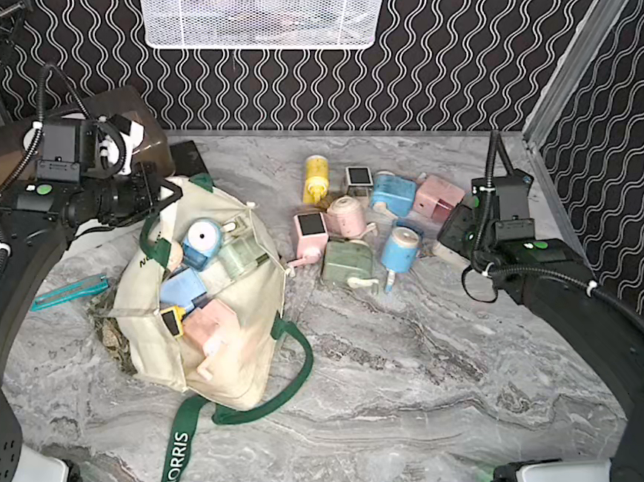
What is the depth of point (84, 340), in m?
0.930
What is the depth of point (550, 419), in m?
0.850
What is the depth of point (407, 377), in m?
0.891
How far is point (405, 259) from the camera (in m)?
0.968
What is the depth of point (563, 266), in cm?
59.6
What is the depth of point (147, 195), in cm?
70.9
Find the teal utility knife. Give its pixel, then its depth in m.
(100, 283), 0.986 m
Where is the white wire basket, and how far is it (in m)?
(337, 7), 0.885 m
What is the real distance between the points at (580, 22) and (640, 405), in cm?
84.3
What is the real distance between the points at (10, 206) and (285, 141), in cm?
74.4
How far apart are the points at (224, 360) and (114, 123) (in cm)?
41.1
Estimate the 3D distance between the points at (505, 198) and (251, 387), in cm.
44.2
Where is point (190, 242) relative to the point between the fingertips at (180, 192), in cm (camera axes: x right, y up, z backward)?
0.6, -8.2, -10.0
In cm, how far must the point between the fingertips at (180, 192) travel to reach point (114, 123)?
14.0
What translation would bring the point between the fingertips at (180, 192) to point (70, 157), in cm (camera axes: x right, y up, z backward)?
-10.6, 4.1, 18.1
